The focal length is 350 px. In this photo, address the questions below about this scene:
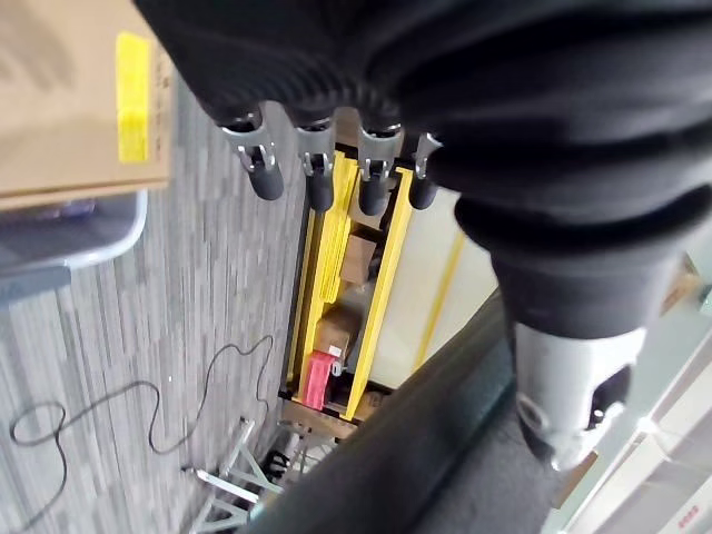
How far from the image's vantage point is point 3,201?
0.26 m

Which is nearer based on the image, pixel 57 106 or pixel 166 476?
pixel 57 106

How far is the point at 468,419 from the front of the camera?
13.7 cm

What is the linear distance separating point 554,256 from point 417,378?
0.09 metres

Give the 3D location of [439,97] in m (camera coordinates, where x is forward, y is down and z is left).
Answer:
(0.076, -0.042, -0.017)

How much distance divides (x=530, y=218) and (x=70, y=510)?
61.94 inches

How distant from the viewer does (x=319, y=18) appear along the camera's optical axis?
0.245 ft

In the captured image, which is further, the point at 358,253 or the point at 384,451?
the point at 358,253

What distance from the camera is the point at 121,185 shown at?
34.9 centimetres

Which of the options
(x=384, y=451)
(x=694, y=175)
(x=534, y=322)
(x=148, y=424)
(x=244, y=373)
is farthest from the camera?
(x=244, y=373)

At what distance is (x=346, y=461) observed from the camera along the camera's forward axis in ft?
0.39

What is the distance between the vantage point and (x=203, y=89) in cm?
9.5

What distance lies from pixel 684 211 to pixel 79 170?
15.91 inches

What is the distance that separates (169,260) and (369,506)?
4.114ft

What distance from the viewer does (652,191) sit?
6.7cm

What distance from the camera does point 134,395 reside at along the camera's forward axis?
1206mm

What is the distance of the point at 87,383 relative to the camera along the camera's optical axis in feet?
3.32

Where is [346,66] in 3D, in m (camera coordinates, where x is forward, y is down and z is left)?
(0.083, -0.053, 0.004)

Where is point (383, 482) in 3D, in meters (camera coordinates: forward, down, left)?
(0.112, 0.063, -0.007)

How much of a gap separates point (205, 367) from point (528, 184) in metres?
1.71

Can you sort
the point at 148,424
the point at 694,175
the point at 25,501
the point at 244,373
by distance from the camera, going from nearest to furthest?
the point at 694,175 < the point at 25,501 < the point at 148,424 < the point at 244,373

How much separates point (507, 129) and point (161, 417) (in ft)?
5.42

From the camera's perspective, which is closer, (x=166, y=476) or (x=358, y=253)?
(x=166, y=476)
